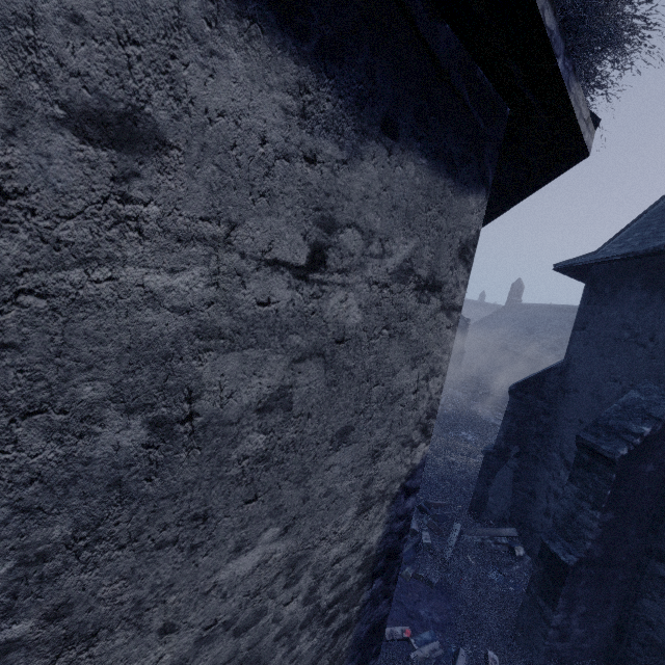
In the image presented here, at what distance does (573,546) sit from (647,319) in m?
4.10

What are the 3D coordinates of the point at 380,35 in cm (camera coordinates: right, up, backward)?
(25, 152, -170)

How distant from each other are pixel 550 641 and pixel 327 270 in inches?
287

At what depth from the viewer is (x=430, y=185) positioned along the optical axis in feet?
7.33

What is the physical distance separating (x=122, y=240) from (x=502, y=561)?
991 centimetres

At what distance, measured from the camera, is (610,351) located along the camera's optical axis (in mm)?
6660

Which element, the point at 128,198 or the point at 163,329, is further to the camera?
the point at 163,329

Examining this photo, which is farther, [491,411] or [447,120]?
[491,411]

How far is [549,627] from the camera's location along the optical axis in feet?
17.5

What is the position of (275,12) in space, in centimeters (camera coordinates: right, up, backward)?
(-23, 129, -134)

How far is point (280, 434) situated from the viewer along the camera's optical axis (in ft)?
6.05

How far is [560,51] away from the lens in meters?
1.70

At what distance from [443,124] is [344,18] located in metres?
0.93

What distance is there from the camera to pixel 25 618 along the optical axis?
1.23m

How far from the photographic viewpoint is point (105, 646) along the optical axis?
1.45 metres

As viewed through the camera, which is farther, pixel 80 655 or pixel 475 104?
pixel 475 104

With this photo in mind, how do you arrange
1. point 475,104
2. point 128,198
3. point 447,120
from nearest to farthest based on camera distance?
1. point 128,198
2. point 447,120
3. point 475,104

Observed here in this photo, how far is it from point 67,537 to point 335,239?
1.72m

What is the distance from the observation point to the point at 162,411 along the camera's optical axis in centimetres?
139

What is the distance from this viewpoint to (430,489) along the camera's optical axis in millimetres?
10086

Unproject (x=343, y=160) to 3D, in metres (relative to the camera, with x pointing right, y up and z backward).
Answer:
(0.06, 0.89, -1.72)

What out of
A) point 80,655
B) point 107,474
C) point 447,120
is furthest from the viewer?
point 447,120

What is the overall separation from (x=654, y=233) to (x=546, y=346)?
97.6ft
